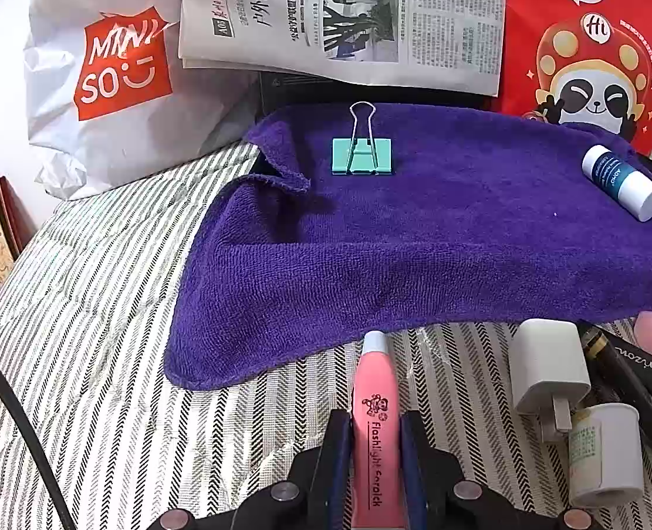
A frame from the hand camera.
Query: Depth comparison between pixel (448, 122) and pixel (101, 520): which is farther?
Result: Pixel (448, 122).
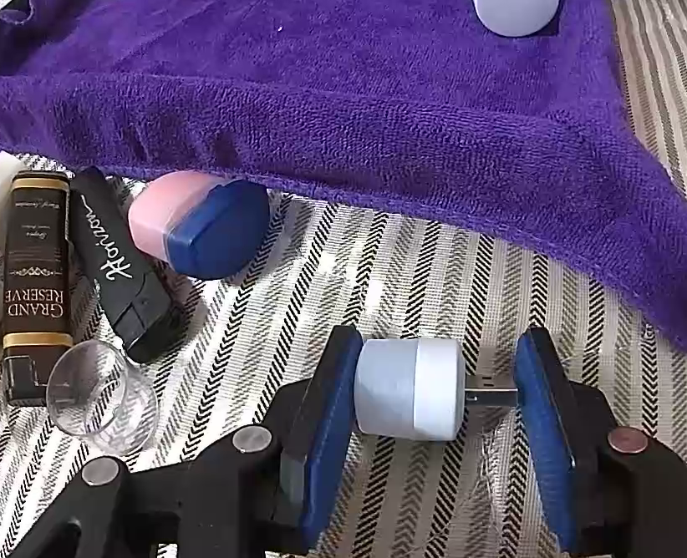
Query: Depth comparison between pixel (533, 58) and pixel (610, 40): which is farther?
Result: Pixel (533, 58).
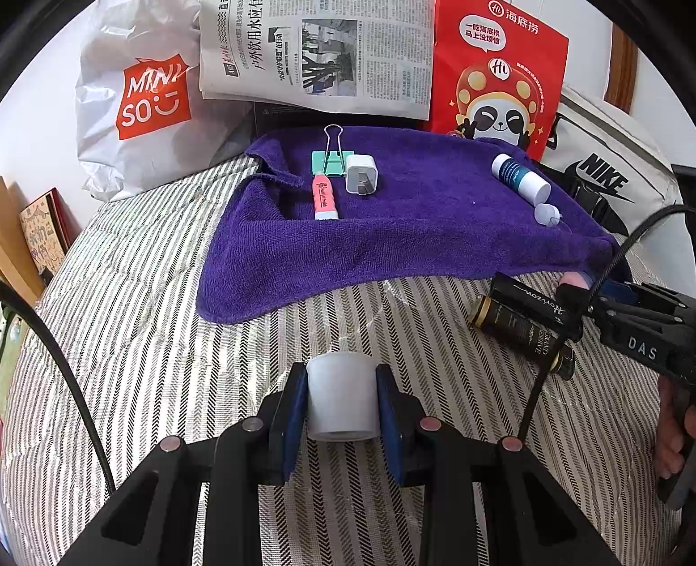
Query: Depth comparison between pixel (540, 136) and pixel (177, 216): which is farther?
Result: Pixel (540, 136).
